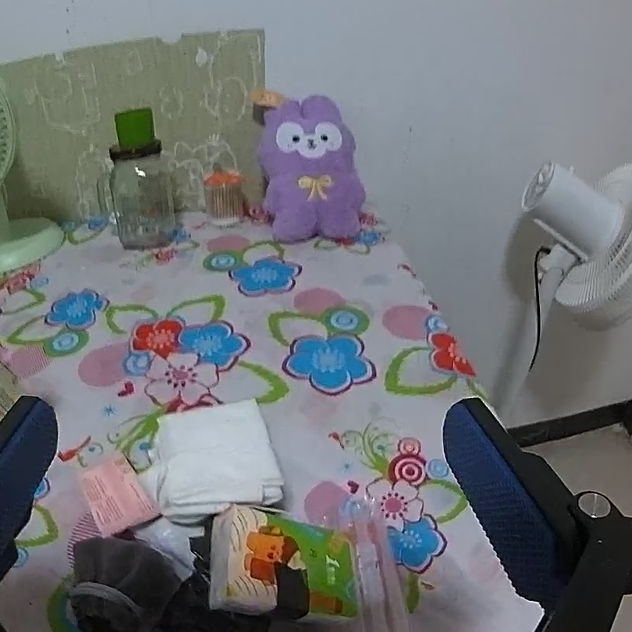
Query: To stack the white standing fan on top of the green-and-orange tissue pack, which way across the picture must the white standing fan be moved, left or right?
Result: Left
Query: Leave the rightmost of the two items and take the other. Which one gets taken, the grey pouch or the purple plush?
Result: The grey pouch
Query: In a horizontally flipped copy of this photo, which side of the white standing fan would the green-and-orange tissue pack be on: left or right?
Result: Right
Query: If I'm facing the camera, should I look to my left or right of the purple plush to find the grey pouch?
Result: Right
